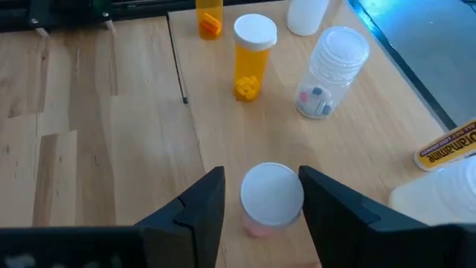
**Question:** For an observer way out past the yellow label at (446,149) and the white cap at (271,195), facing the camera, which would be the foreground object, the yellow label at (446,149) or the white cap at (271,195)?
**Answer:** the yellow label

**Question:** Dragging the mouse pointer from the yellow label at (446,149) to the orange bottle at (251,55) in this image, which way would it move, right or left?
**Answer:** left

**Question:** Suppose the picture is mirrored top-to-bottom. Is the orange bottle at (251,55) then to the right or left of the yellow label at (446,149)?
**Answer:** left

**Question:** With a dark bar growing down from the image's top, would the yellow label at (446,149) stay uncovered longer than the white cap at (271,195)?
**Answer:** no

**Question:** In a camera frame with z pointing forward, is the z-offset from the white cap at (271,195) to the yellow label at (446,149) negative or positive?
**Answer:** positive

